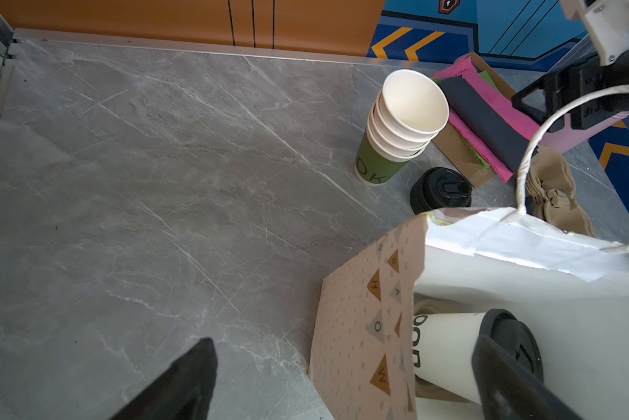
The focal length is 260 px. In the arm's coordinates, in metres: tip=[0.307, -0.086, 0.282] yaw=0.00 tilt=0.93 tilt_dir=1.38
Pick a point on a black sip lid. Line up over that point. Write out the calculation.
Black sip lid: pixel (442, 188)
Spot straight below the gripper: (289, 341)
Gap right in the picture ≈ 0.216 m
Gap up in the picture ≈ 0.202 m
Picture right, in the arm's axes = (cos(yaw), sin(yaw)) = (cos(0.00), sin(0.00)) = (1.000, 0.000)
Picture up, in the arm's axes = (-sin(yaw), cos(yaw)) = (0.000, 1.000)
Move = gap right × picture right + gap up × picture up = 0.216 × (1.000, 0.000) + 0.202 × (0.000, 1.000) = (0.216, 0.202) m
Target = tip + move = (0.307, -0.086) + (0.216, 0.202) = (0.523, 0.116) m
Length of the move = √(0.216² + 0.202²) = 0.296 m
Lined up to begin with (within 0.02 m)? 0.296 ≥ 0.02, so no
